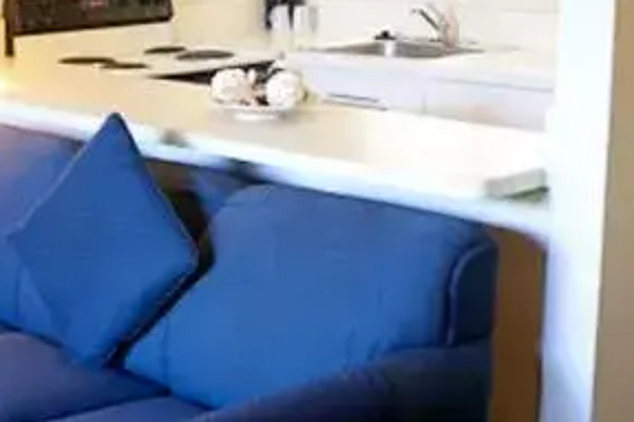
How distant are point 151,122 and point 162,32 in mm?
2018

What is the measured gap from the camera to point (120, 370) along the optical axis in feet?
11.4

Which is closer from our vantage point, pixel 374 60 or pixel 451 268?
pixel 451 268

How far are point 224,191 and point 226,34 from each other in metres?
2.61

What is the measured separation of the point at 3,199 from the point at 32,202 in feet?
0.38

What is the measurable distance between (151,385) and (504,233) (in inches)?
33.3

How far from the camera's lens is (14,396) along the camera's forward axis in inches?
127

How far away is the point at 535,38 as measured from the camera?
18.4ft

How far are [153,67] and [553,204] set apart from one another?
2403mm

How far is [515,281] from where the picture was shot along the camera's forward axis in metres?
3.38

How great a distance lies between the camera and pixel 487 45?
5.74m

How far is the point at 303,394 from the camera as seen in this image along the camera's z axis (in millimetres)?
2779

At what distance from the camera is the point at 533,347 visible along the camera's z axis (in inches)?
133

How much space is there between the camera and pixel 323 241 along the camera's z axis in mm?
3225

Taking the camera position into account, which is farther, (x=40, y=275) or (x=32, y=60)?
(x=32, y=60)

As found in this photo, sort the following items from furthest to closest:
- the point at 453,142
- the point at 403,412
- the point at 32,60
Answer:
the point at 32,60 > the point at 453,142 > the point at 403,412

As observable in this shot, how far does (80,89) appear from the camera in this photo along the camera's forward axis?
4.41 meters

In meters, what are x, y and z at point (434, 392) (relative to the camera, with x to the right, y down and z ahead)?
(0.22, 0.35, 2.95)

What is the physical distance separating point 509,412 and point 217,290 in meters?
0.71

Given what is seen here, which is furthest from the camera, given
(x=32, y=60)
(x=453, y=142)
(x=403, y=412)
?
(x=32, y=60)

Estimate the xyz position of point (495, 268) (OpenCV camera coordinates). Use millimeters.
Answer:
(363, 117, 3143)

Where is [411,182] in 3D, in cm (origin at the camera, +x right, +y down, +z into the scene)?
(20, -6, 323)

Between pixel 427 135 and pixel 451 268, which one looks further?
pixel 427 135
